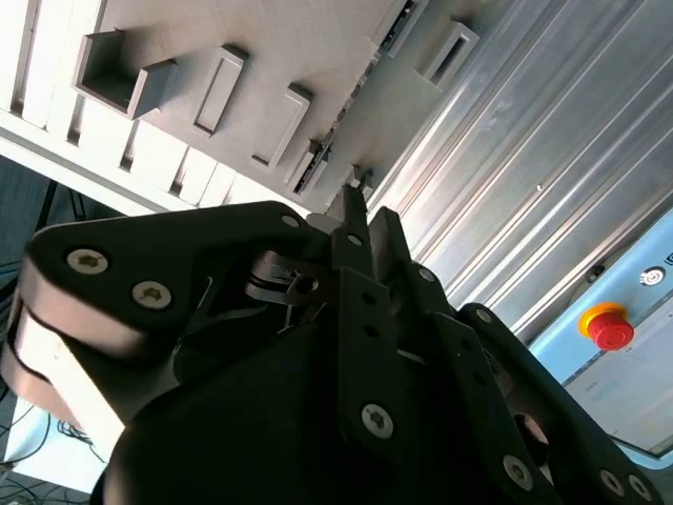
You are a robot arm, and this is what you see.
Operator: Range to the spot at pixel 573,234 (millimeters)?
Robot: 329 mm.
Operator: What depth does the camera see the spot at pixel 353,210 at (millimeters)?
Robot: 145 mm.
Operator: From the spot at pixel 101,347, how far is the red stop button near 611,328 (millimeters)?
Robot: 348 mm.
